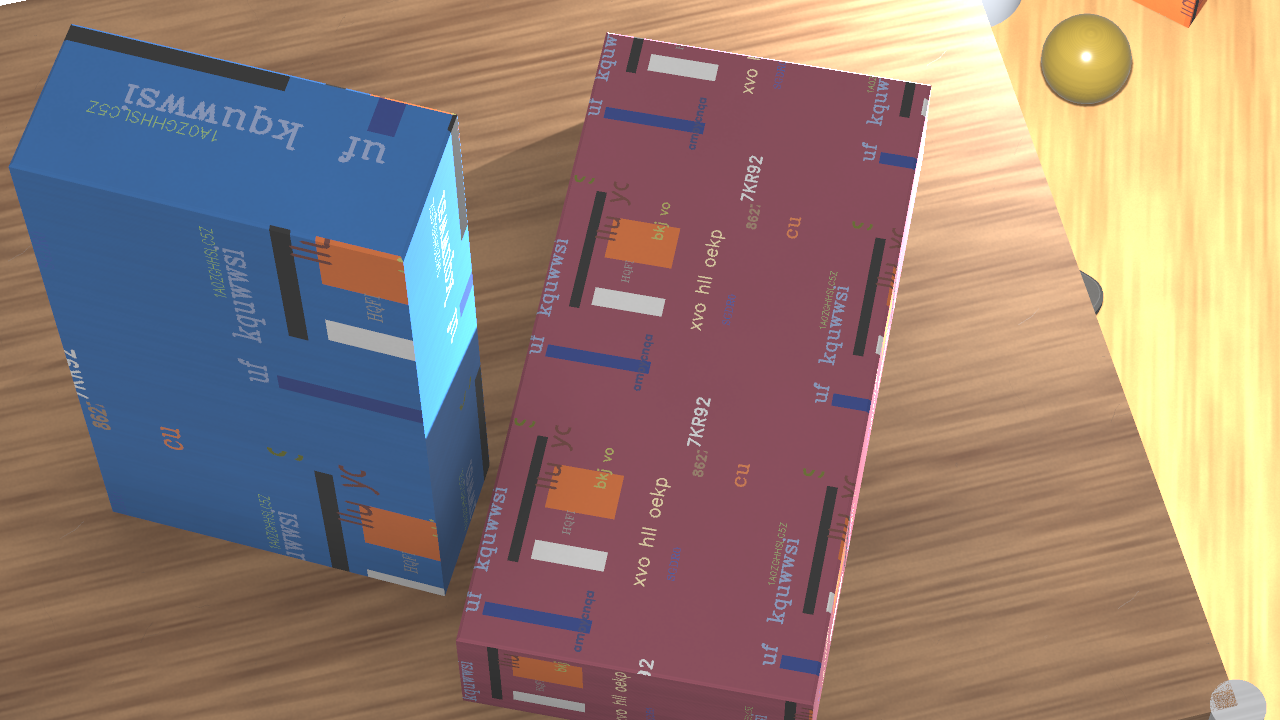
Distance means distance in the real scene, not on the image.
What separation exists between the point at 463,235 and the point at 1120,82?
2.567 feet

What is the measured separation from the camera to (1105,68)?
1.521 meters

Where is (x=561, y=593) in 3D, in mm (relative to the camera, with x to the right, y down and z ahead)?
(-19, 57, 843)

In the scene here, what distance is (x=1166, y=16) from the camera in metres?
1.573

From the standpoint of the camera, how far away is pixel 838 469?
2.818 feet

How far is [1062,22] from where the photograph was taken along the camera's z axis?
60.40 inches

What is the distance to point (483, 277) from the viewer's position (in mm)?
929

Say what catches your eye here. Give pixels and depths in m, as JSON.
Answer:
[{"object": "box", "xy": [696, 392], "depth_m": 0.870}]

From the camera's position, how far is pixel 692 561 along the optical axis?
0.847 m

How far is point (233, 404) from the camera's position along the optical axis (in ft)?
2.694

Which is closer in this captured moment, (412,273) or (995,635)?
(412,273)

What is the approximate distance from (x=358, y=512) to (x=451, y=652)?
48mm

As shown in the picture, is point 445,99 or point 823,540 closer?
point 823,540

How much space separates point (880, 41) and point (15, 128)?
0.239 m

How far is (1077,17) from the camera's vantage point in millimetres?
1531

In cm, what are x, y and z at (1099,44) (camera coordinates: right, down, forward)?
(20.1, -13.8, 152.0)

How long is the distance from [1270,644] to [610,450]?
626 millimetres
